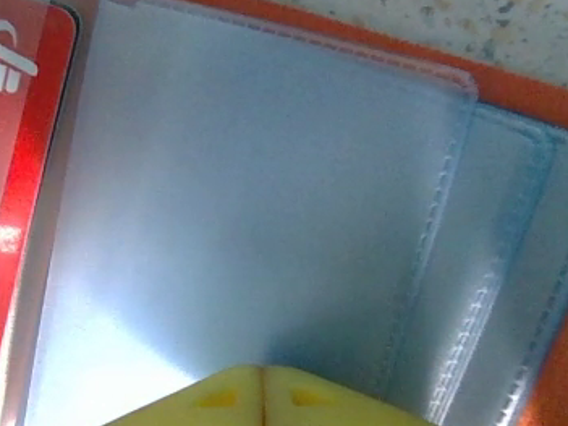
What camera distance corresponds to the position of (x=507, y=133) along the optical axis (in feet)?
0.256

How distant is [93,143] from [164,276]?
0.076 ft

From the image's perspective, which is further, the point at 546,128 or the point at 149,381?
the point at 149,381

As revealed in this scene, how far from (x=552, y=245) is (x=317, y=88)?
35 millimetres

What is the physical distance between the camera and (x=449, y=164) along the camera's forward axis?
0.264 feet

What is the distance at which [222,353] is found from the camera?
9.7 cm

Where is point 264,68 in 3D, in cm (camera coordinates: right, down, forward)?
(-0.3, -2.0, 8.6)

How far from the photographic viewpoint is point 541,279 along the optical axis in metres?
0.079

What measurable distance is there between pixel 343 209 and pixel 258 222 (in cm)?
1.3

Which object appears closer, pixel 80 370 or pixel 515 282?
pixel 515 282

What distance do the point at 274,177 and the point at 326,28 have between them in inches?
0.86

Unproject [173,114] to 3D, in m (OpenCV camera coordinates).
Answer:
(-0.016, -0.014, 0.091)

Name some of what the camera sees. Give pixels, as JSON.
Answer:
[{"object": "glossy clear sleeve", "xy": [240, 211]}]

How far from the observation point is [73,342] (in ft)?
0.344

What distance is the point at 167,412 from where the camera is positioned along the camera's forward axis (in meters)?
0.077

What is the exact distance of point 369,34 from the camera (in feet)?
0.279

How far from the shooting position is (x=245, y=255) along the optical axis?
92mm
